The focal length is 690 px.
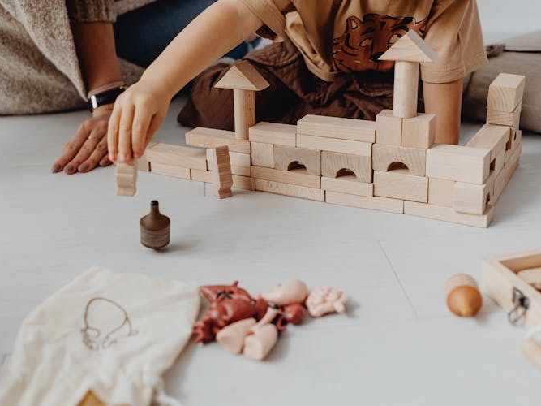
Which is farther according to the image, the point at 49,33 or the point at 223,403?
the point at 49,33

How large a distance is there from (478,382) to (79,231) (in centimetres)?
61

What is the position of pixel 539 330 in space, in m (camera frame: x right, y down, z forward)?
(0.28, 0.13, 0.72)

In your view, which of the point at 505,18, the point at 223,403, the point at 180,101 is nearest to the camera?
the point at 223,403

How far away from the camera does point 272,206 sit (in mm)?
1087

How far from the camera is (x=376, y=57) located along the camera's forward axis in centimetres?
121

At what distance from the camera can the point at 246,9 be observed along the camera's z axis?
102cm

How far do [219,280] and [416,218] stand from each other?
0.33 m

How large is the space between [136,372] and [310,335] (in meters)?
0.20

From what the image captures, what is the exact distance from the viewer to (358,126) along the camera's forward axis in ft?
3.40

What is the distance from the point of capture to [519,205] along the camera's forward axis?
105cm

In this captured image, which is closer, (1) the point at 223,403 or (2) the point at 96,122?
(1) the point at 223,403

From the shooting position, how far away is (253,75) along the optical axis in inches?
43.4

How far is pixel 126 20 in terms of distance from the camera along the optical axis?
164 cm

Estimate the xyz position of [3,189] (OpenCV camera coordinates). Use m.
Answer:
(-0.46, -0.02, 1.18)

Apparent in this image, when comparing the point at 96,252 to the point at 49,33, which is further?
the point at 49,33

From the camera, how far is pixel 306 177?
1.10 m

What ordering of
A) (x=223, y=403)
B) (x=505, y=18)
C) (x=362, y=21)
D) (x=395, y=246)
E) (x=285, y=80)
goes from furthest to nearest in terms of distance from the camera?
1. (x=505, y=18)
2. (x=285, y=80)
3. (x=362, y=21)
4. (x=395, y=246)
5. (x=223, y=403)

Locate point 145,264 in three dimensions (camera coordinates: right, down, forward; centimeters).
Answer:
(-17, 8, 91)

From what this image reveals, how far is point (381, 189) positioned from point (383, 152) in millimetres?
61

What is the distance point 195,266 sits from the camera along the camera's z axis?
91 centimetres

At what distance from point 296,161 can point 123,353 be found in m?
0.49

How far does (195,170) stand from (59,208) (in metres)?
0.23
